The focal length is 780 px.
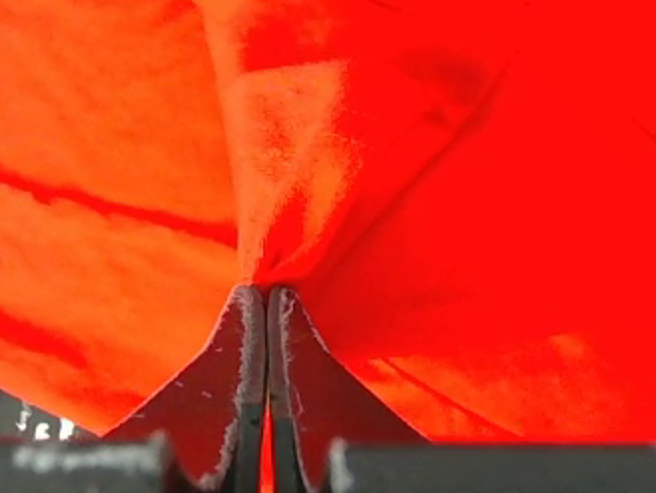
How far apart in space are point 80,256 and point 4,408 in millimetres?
104

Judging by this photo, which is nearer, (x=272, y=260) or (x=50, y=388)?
(x=272, y=260)

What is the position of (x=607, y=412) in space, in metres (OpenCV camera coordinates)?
(0.091, 0.054, 0.266)

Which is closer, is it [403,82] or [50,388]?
[403,82]

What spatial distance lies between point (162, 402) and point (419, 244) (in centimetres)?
17.6

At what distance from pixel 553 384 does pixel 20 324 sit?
0.261 meters

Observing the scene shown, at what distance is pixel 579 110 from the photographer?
0.260 m

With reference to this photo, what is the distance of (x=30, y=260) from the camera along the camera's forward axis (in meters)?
0.386

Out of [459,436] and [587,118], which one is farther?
[459,436]

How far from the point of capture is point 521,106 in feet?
0.863

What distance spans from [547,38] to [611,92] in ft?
0.091

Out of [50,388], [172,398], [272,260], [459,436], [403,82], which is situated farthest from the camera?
[50,388]

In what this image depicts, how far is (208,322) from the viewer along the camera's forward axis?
13.34 inches

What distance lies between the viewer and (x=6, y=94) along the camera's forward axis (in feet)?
1.285

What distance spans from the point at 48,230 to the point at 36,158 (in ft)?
0.123

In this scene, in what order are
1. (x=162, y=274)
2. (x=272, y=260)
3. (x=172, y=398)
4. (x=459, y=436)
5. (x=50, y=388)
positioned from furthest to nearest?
(x=50, y=388) → (x=162, y=274) → (x=459, y=436) → (x=272, y=260) → (x=172, y=398)

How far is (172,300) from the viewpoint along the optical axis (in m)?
0.346

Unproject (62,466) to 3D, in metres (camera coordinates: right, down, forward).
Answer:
(-0.011, 0.009, 0.033)

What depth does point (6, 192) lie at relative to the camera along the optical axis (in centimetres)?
39.1

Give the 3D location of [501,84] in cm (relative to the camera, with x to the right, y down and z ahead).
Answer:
(5.8, -5.5, 26.5)

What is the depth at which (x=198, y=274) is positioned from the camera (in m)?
0.337

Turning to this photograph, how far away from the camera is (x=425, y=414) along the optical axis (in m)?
0.296
